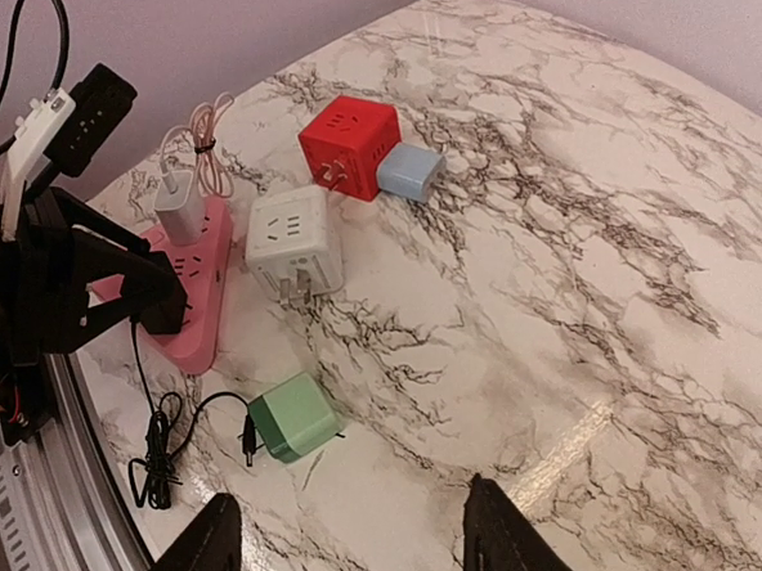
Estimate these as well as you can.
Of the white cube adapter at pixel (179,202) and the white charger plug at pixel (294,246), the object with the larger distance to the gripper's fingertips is the white cube adapter.
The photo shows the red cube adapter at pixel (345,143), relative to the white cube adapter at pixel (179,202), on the right.
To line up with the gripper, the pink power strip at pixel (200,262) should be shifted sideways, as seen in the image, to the right.
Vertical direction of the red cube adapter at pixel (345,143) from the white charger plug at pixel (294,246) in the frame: up
